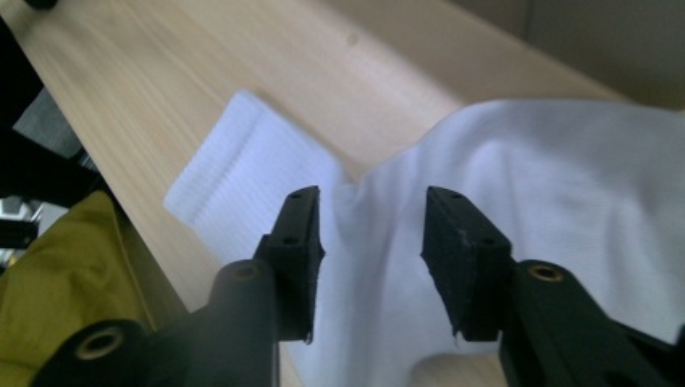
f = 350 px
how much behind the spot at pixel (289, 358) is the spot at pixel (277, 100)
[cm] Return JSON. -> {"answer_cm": 2.5}
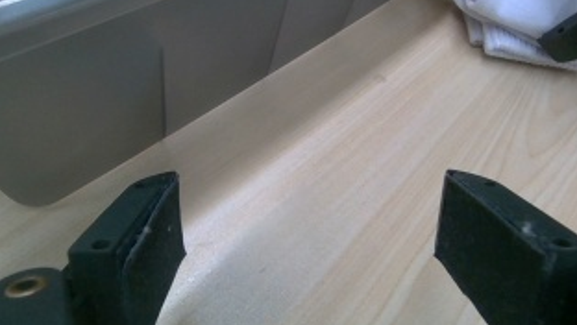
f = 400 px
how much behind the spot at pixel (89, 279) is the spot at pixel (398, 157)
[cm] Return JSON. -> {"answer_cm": 11.8}
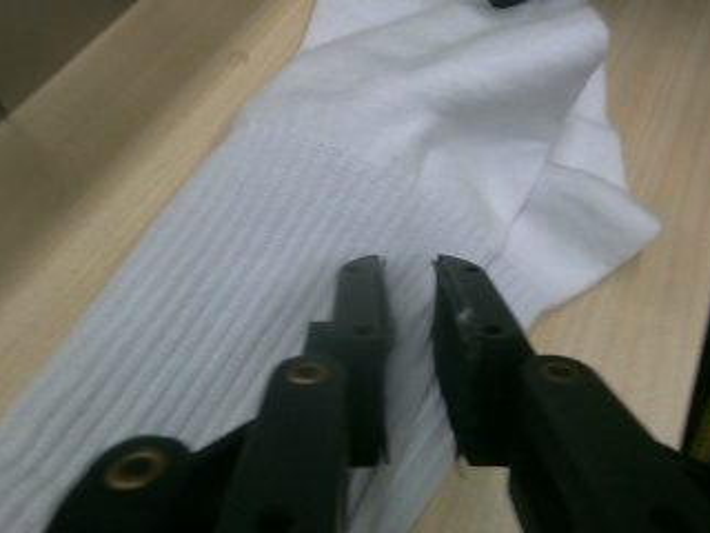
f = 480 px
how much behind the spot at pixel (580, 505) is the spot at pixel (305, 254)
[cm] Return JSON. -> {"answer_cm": 4.8}
